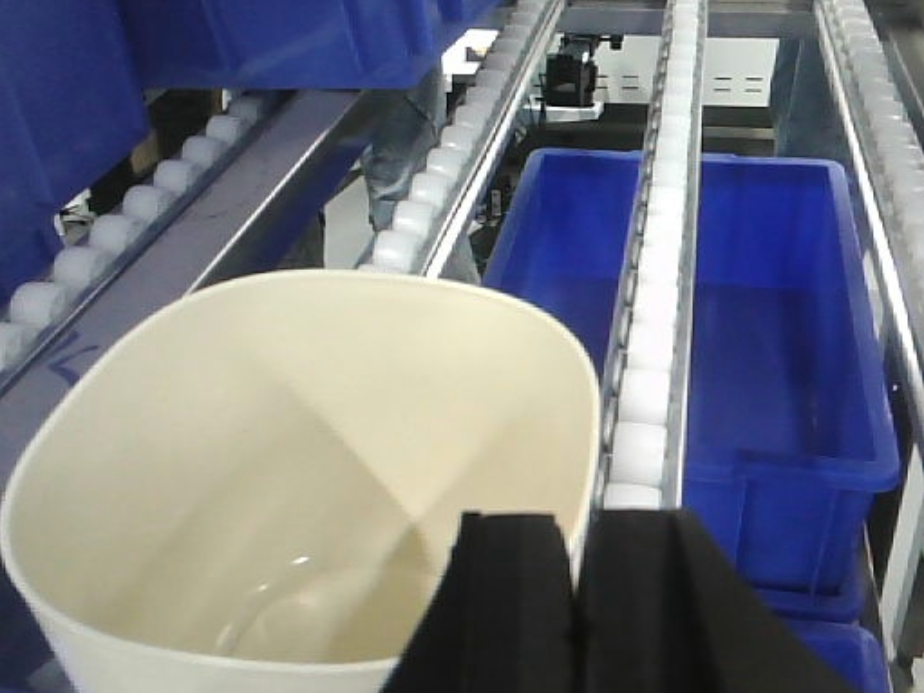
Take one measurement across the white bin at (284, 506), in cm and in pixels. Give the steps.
Actual size ≈ 13.8 cm
Endpoints: (71, 680), (532, 307)
Size in the image = √((532 − 71)² + (680 − 307)²) = 593 px
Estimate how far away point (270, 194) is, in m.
0.492
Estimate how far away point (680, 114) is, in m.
0.601
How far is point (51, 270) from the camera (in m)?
0.498
